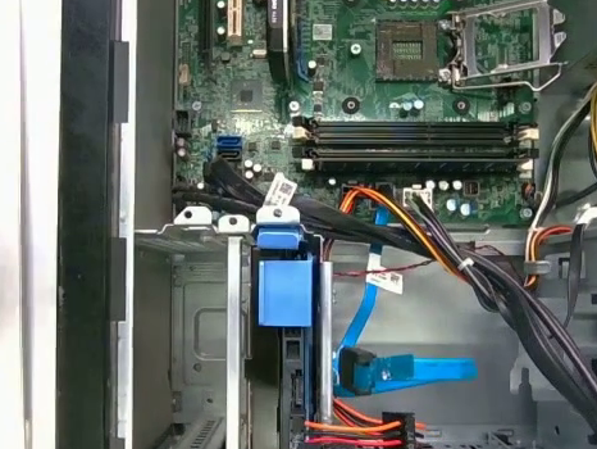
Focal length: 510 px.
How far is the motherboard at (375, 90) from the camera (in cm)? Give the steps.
Physical size ≈ 24.0 cm
Endpoints: (177, 89), (532, 92)
Size in pixels = √((532 - 177)² + (92 - 89)²) = 355 px
Depth = focal length × physical size / size in pixels = 510 × 24.0 / 355 = 34.5 cm
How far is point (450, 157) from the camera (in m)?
0.332
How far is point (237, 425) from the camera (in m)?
0.205
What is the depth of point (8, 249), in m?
0.366
